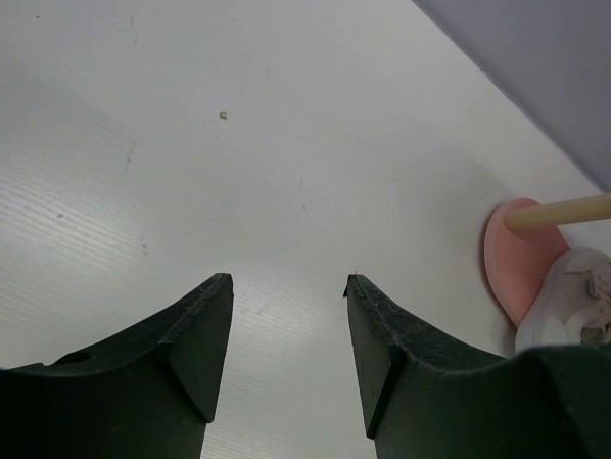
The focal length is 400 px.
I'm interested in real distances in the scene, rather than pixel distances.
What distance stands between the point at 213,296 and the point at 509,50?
0.649 meters

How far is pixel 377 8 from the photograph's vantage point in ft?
1.725

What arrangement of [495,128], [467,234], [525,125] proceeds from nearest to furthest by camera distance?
[467,234] → [495,128] → [525,125]

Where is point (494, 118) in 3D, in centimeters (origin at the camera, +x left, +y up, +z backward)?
(-29.3, 17.3, -62.0)

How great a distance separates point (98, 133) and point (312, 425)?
1.148ft

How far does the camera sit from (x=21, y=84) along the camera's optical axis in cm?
32.2

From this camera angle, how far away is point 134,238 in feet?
1.146

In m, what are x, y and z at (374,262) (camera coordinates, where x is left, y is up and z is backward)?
(-0.082, -0.039, -0.475)

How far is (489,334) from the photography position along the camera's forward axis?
0.562 m

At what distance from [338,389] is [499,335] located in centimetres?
28.0

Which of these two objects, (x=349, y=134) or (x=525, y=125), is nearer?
(x=349, y=134)

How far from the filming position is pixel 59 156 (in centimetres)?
32.9

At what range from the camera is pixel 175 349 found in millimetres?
85

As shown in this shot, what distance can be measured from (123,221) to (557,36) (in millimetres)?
605

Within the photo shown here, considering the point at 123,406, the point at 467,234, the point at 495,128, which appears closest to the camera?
the point at 123,406

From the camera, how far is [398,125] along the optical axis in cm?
51.9

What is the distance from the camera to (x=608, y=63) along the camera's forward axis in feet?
1.847

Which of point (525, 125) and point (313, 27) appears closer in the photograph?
point (313, 27)

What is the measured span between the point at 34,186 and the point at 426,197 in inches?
17.02

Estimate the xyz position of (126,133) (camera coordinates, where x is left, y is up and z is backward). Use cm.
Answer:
(16.0, 8.6, -35.6)

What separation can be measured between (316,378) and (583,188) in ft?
2.067

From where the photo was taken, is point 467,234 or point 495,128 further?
point 495,128

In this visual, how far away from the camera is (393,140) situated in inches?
20.16
